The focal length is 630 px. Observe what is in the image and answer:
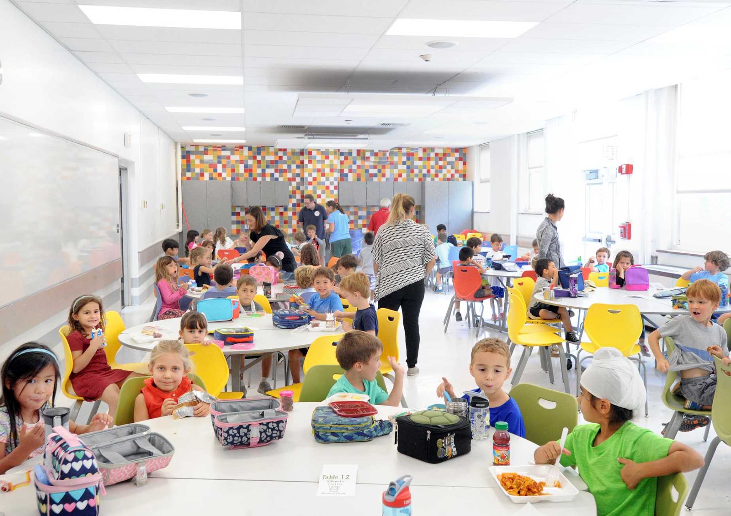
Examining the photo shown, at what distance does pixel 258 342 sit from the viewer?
3562 millimetres

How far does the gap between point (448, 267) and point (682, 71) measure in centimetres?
415

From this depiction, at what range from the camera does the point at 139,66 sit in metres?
6.01

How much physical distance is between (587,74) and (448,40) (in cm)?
221

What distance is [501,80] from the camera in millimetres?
6956

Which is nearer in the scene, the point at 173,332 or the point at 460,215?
the point at 173,332

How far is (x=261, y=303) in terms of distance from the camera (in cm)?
461

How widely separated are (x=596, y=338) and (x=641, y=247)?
4.03 metres

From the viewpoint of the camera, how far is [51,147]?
15.5 ft

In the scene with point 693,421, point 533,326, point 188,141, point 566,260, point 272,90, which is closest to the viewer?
point 693,421

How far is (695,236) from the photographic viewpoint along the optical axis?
731cm

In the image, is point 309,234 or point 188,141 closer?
point 309,234

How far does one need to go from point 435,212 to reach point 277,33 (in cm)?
947

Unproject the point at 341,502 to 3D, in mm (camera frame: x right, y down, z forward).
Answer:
(-63, 640, 1643)

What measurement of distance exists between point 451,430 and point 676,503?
2.01ft

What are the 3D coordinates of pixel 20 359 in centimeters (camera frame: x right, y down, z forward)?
(-117, 34, 210)

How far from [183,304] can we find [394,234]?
1893mm

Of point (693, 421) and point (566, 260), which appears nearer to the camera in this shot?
point (693, 421)

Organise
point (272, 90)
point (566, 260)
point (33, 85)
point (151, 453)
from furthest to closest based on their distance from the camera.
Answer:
point (566, 260)
point (272, 90)
point (33, 85)
point (151, 453)

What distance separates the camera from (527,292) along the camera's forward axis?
577cm

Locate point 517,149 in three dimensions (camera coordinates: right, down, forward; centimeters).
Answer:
(287, -205, 1193)

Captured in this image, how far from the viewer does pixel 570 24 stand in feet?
15.5

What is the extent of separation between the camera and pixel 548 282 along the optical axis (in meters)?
5.42
